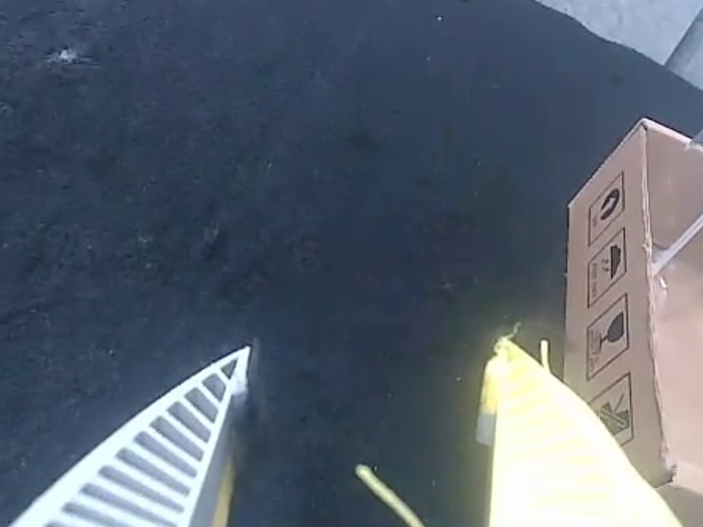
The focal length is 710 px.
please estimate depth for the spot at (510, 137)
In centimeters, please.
35.5 centimeters
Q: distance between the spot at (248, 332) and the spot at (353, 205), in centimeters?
8.0 centimeters
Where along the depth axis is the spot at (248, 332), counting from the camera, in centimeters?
23.8 centimeters
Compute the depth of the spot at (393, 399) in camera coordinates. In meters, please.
0.240 meters
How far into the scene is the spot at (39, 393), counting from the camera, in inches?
8.0 inches
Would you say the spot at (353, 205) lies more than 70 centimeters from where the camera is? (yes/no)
no
